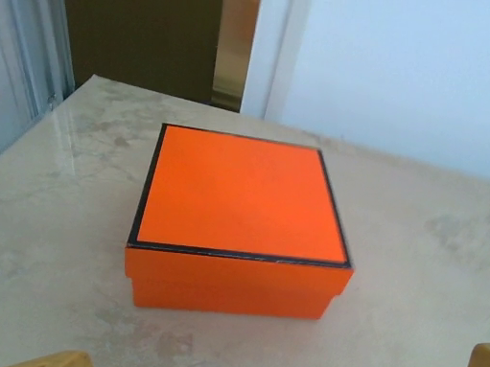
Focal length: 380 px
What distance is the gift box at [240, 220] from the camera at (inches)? Approx. 10.3 inches
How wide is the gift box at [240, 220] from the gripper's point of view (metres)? Approx. 0.145 metres
